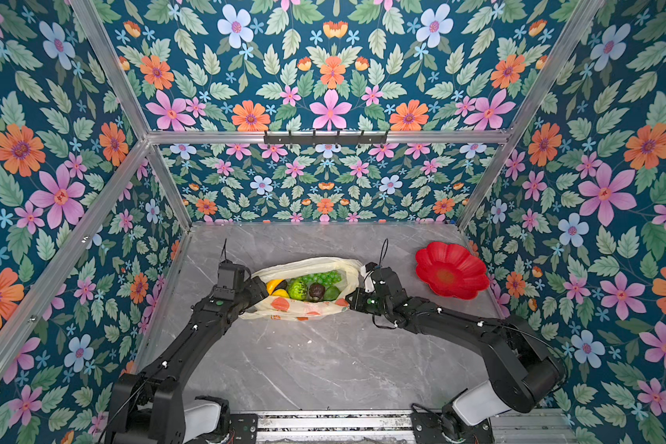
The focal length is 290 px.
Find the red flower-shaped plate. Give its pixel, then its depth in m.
(451, 270), 1.087 m
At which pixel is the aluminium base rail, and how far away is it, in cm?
(376, 442), 73.7 cm
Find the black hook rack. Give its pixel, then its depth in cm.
(362, 139), 93.5 cm
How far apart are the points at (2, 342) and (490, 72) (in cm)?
128.4
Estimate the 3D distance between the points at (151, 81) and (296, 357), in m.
0.912
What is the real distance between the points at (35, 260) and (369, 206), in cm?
103.6
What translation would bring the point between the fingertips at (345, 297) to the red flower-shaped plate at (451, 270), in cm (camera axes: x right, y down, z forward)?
41.9, -7.2, 17.6
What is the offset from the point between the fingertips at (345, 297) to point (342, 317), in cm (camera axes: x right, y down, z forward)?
-0.5, 7.8, 5.6
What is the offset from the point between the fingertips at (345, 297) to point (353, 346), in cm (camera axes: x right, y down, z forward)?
2.2, 15.4, -0.9
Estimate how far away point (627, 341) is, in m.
0.628
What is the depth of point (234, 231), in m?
1.219
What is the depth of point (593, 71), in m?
0.696
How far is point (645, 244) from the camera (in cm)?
59.1
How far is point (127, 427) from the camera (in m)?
0.422
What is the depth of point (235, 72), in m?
0.807
